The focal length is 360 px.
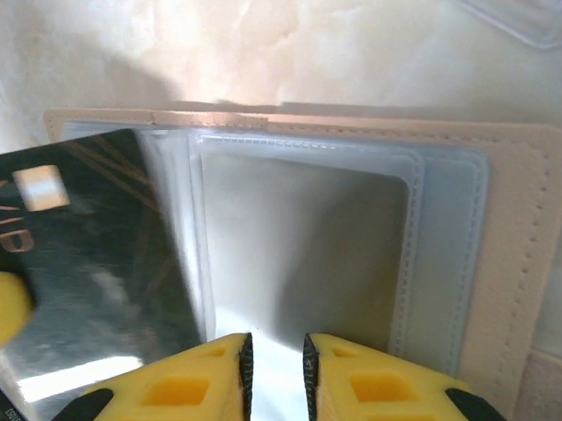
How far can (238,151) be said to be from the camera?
95 millimetres

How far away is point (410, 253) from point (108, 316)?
87 mm

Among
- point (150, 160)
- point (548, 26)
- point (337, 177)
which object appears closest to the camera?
point (548, 26)

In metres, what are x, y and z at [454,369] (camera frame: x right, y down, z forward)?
(0.037, 0.034, 0.077)

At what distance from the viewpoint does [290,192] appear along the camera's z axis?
0.090 metres

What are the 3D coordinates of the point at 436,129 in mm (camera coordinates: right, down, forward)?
(29, -15, 68)

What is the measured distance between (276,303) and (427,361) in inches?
1.59

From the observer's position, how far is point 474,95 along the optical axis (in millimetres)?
63

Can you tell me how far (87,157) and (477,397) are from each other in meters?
0.103

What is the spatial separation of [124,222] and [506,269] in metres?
0.093

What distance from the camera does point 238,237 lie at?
0.336 feet

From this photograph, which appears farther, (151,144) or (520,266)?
(151,144)

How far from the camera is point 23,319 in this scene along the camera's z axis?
97 mm

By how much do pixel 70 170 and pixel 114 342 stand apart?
0.172 feet

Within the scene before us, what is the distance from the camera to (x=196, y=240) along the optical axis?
0.110 meters

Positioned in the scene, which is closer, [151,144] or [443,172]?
[443,172]

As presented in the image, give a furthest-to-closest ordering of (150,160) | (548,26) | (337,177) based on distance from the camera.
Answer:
1. (150,160)
2. (337,177)
3. (548,26)

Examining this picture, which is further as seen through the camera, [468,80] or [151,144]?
[151,144]

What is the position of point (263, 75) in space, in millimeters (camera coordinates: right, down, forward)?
(-4, -32, 86)

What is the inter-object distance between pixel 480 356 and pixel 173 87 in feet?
0.335

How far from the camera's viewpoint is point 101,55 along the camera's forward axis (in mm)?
120

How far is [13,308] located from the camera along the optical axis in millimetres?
95

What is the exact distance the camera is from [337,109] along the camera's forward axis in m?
0.078
